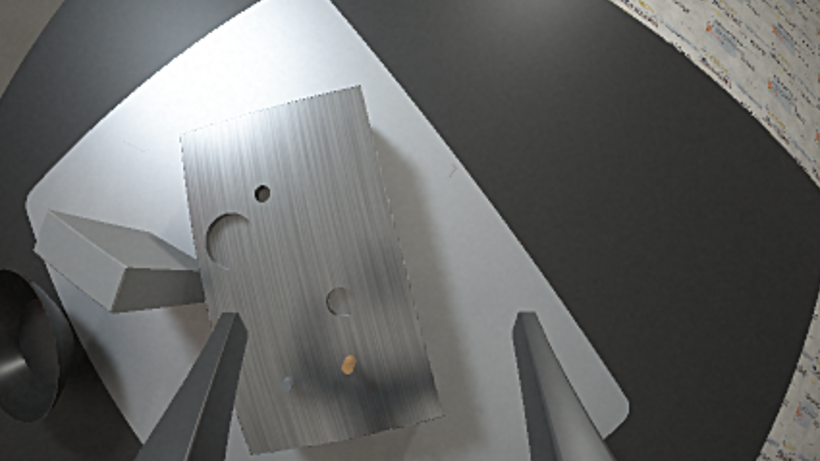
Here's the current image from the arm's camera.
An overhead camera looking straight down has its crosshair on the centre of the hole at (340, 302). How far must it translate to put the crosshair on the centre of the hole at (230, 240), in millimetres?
About 62 millimeters.
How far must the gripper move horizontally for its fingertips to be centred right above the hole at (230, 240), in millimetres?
About 79 millimeters.
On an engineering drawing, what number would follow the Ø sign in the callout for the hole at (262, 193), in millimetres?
About 8 millimeters.
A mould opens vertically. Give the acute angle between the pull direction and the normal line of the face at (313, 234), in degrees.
About 0 deg.
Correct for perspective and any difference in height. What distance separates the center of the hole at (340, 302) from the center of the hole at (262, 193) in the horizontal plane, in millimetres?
About 64 millimeters.
